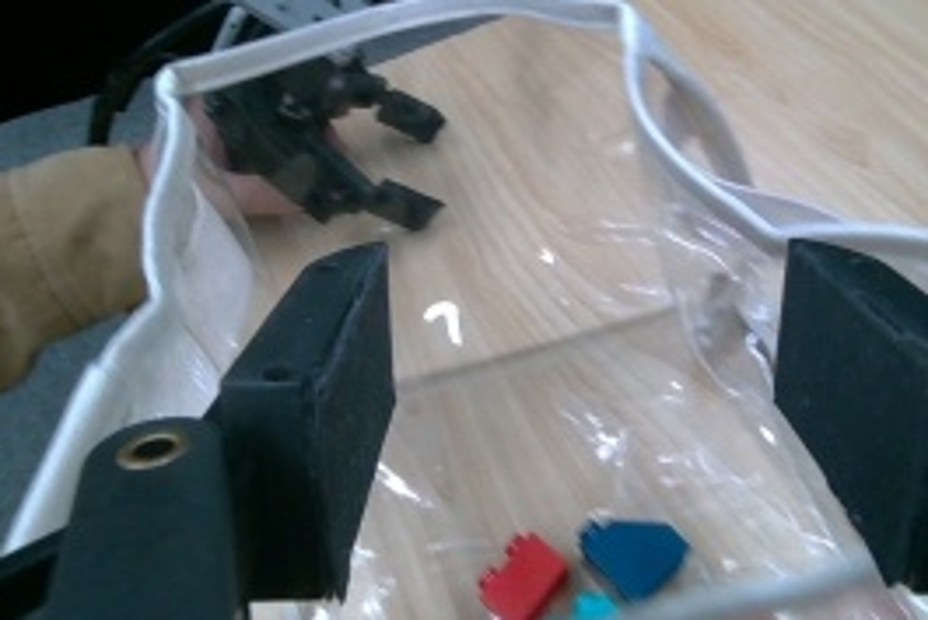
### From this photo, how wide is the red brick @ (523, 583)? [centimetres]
about 3.3 centimetres

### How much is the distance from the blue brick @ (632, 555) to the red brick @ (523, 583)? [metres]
about 0.043 metres

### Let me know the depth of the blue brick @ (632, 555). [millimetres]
about 287 millimetres

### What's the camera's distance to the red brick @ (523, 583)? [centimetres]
about 29.3 centimetres

